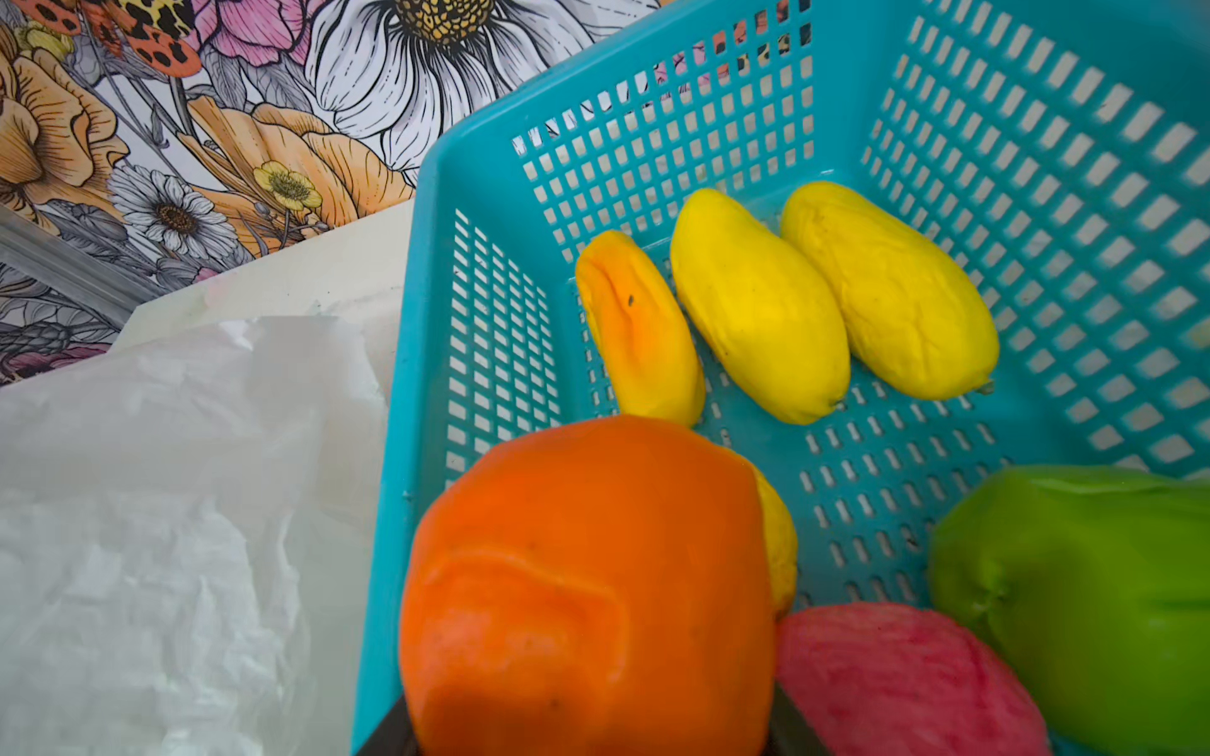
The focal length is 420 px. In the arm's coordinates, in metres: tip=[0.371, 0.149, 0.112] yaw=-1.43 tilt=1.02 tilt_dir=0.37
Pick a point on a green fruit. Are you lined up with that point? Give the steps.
Green fruit: pixel (1079, 603)
Spot straight below the gripper: (596, 637)
Error right in the picture ≈ 0.110 m
Error up in the picture ≈ 0.008 m
Picture right, in the arm's axes = (cos(yaw), sin(yaw)) = (cos(-1.43), sin(-1.43)) = (0.140, -0.990)
Picture up, in the arm's axes = (-sin(yaw), cos(yaw)) = (0.990, 0.140)
Move = error right × picture right + error up × picture up = 0.110 × (0.140, -0.990) + 0.008 × (0.990, 0.140) = (0.023, -0.108) m
New position = tip + move = (0.371, 0.149) + (0.023, -0.108) = (0.394, 0.041) m
Length of the move = √(0.023² + (-0.108)²) = 0.110 m
Lined up (within 0.02 m)? 0.110 ≥ 0.02, so no
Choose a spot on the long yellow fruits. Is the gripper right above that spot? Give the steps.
Long yellow fruits: pixel (754, 307)
Spot straight below the gripper: (596, 637)
Error right in the picture ≈ 0.051 m
Error up in the picture ≈ 0.117 m
Picture right, in the arm's axes = (cos(yaw), sin(yaw)) = (cos(-1.43), sin(-1.43)) = (0.140, -0.990)
Picture up, in the arm's axes = (-sin(yaw), cos(yaw)) = (0.990, 0.140)
Move = error right × picture right + error up × picture up = 0.051 × (0.140, -0.990) + 0.117 × (0.990, 0.140) = (0.123, -0.034) m
New position = tip + move = (0.371, 0.149) + (0.123, -0.034) = (0.494, 0.115) m
Length of the move = √(0.123² + (-0.034)²) = 0.128 m
Lined up (within 0.02 m)? 0.128 ≥ 0.02, so no
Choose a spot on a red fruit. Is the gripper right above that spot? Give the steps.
Red fruit: pixel (902, 681)
Spot straight below the gripper: (596, 637)
Error right in the picture ≈ 0.068 m
Error up in the picture ≈ -0.010 m
Picture right, in the arm's axes = (cos(yaw), sin(yaw)) = (cos(-1.43), sin(-1.43)) = (0.140, -0.990)
Picture up, in the arm's axes = (-sin(yaw), cos(yaw)) = (0.990, 0.140)
Move = error right × picture right + error up × picture up = 0.068 × (0.140, -0.990) + (-0.010) × (0.990, 0.140) = (0.000, -0.069) m
New position = tip + move = (0.371, 0.149) + (0.000, -0.069) = (0.371, 0.080) m
Length of the move = √(0.000² + (-0.069)²) = 0.069 m
Lined up (within 0.02 m)? 0.069 ≥ 0.02, so no
